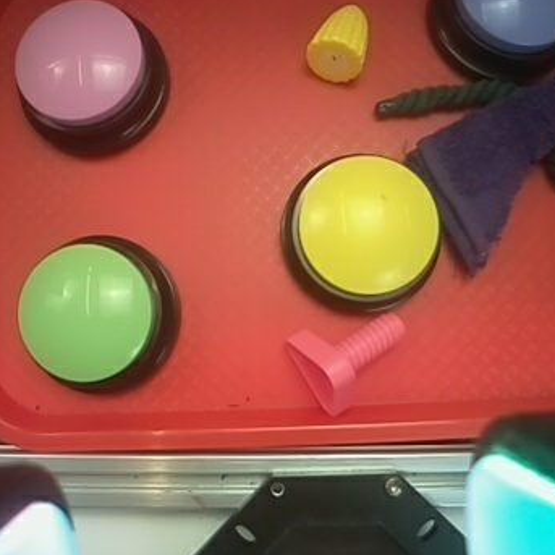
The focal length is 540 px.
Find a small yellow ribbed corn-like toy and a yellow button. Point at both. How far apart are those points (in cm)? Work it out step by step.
Small yellow ribbed corn-like toy: pixel (338, 46), depth ≈ 28.7 cm
Yellow button: pixel (363, 230), depth ≈ 27.2 cm
Difference across the image ≈ 10.4 cm
Depth difference = 28.7 - 27.2 = 1.5 cm
Distance = √(difference across the image² + depth difference²) = √(10.4² + 1.5²) = 10.5 cm
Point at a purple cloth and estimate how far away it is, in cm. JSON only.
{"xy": [497, 159], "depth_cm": 28.8}
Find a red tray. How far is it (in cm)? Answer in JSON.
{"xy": [228, 382], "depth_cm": 29.5}
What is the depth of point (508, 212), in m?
0.296
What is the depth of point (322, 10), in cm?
31.4
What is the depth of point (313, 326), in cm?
29.8
